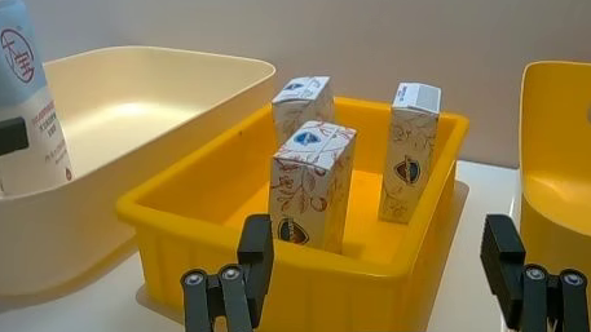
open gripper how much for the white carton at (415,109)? 33mm
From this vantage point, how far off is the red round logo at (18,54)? 355mm
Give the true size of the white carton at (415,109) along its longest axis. 111mm
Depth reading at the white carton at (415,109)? 371mm
